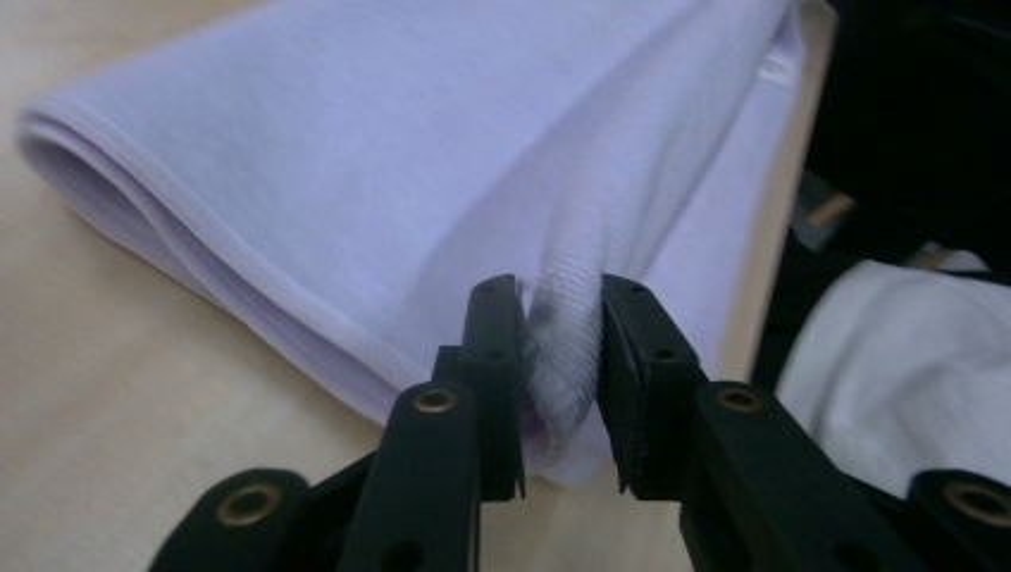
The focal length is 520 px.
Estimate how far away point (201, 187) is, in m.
0.120
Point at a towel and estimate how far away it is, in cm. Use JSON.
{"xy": [349, 156], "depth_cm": 16.7}
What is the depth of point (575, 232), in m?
0.131
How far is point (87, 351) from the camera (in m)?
0.121
